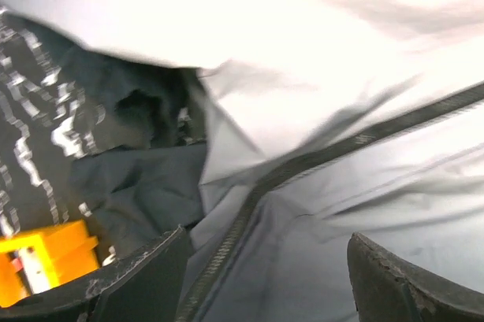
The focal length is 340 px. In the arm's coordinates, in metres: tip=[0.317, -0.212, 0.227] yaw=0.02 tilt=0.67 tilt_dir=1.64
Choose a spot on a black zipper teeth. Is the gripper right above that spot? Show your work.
Black zipper teeth: at (452, 104)
Spot straight below the gripper: (273, 179)
Error right in the picture ≈ 0.133 m
Error up in the picture ≈ 0.061 m
Picture right, in the arm's axes = (cos(yaw), sin(yaw)) = (cos(0.02), sin(0.02)) = (1.000, 0.020)
Picture up, in the arm's axes = (-sin(yaw), cos(yaw)) = (-0.020, 1.000)
Move = error right * picture right + error up * picture up = 0.133 * (1.000, 0.020) + 0.061 * (-0.020, 1.000) = (0.132, 0.064) m
New position = tip + move = (0.317, -0.212) + (0.132, 0.064) = (0.449, -0.148) m
Distance to move = sqrt(0.132^2 + 0.064^2) = 0.147 m
Lined up (within 0.02 m)? 0.147 >= 0.02, so no
